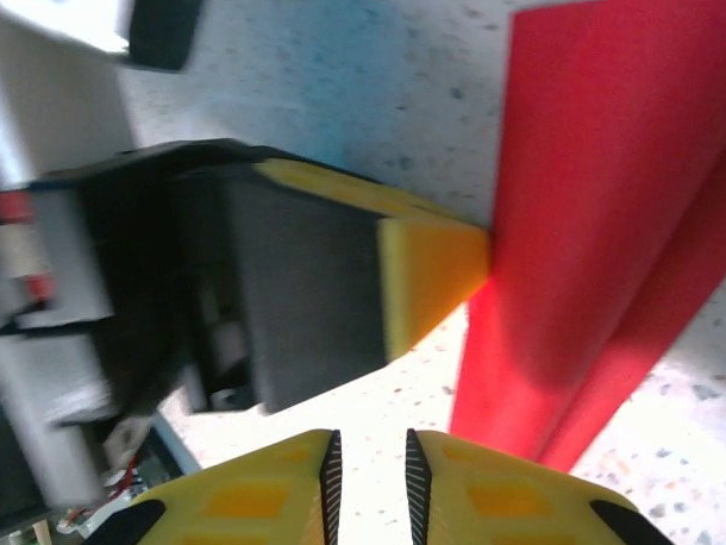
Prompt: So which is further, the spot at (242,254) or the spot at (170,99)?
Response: spot at (170,99)

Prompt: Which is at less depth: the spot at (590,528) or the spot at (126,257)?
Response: spot at (590,528)

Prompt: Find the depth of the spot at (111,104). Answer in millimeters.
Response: 122

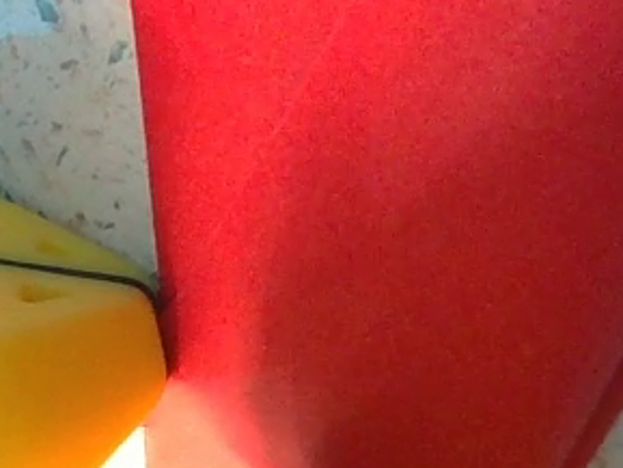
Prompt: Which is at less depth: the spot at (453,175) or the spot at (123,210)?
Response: spot at (453,175)

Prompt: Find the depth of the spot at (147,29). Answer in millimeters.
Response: 93

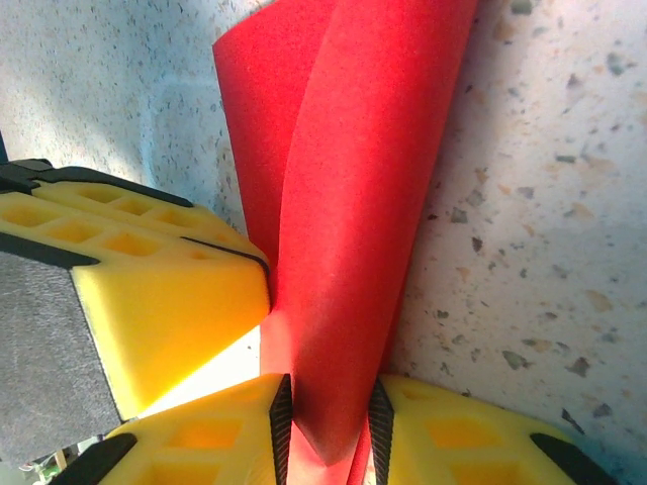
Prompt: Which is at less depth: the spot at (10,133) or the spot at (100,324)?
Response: spot at (100,324)

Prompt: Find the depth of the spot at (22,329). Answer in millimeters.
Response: 75

